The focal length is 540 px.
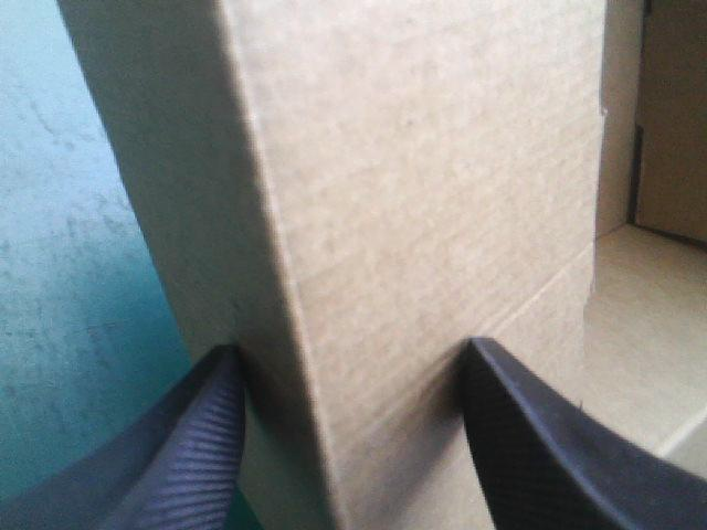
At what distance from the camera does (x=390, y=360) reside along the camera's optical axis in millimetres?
100

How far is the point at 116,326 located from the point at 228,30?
0.27 metres

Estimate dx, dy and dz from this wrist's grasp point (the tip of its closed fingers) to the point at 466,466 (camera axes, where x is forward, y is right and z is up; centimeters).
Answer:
(1.2, 2.7, -2.3)

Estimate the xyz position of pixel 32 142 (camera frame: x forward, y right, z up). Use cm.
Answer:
(30.7, -17.6, 5.3)

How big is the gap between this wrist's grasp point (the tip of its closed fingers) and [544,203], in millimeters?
60

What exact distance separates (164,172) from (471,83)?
6.2cm

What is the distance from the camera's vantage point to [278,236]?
7.6cm

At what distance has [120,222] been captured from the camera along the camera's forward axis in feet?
1.04

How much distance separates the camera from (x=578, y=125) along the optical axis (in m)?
0.13

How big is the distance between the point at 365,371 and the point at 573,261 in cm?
8.1

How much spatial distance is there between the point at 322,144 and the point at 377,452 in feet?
0.20

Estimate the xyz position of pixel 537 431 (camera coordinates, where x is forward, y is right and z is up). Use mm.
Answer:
(80, 27, -28)

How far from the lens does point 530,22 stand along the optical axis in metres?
0.11

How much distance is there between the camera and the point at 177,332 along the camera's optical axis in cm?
31.4

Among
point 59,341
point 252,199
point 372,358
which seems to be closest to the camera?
point 252,199

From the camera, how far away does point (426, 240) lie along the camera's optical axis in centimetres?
9.9

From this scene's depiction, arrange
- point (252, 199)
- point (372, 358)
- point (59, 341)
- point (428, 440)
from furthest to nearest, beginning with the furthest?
point (59, 341) → point (428, 440) → point (372, 358) → point (252, 199)

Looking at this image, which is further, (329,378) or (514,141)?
(514,141)

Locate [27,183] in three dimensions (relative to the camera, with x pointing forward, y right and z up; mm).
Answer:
(300, -175, 29)

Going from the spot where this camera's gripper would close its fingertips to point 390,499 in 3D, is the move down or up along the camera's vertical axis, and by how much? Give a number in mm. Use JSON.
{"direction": "down", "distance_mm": 21}

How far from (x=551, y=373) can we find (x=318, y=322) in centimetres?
10.0

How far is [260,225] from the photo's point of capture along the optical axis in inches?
3.04

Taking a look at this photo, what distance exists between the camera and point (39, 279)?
0.29 metres

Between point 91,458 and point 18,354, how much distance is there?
0.786ft

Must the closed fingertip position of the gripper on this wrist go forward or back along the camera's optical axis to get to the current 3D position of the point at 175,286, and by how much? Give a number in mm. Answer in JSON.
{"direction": "forward", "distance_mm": 31}

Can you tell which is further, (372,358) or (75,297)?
(75,297)

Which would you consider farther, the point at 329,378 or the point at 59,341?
the point at 59,341
